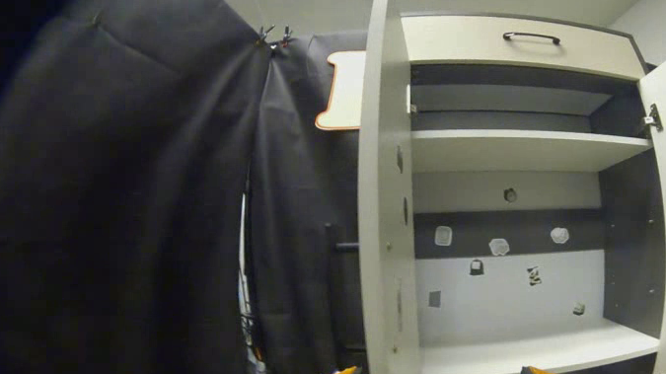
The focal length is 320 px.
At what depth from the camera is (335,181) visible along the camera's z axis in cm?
84.5

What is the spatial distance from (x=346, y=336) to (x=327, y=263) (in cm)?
22.9

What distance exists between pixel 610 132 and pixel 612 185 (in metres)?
0.149

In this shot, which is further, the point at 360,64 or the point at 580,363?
the point at 360,64

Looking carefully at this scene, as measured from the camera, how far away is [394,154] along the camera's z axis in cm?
29.3

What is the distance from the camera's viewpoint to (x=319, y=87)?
3.010 ft

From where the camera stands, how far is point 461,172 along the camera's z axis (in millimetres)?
707

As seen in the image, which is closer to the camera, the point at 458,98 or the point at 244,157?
the point at 458,98

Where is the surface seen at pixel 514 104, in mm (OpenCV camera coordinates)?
(416, -247, 652)

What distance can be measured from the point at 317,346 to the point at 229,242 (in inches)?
15.36

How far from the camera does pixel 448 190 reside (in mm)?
703

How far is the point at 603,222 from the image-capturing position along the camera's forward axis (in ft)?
1.848

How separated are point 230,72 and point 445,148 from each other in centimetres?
63.0

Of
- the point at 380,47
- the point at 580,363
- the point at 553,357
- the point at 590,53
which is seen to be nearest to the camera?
the point at 380,47

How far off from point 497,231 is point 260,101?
0.788 metres

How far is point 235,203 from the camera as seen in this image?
2.678ft

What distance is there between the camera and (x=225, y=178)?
0.797 meters

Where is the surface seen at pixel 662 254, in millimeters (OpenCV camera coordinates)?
(564, 113, 312)

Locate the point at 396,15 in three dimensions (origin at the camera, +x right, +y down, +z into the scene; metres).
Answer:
(0.053, -0.235, 0.324)

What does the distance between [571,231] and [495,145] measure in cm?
34.9

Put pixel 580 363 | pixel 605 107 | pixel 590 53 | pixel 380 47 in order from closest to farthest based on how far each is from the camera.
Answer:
pixel 380 47, pixel 580 363, pixel 590 53, pixel 605 107

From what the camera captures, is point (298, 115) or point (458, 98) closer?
point (458, 98)

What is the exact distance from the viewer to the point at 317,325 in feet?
2.540
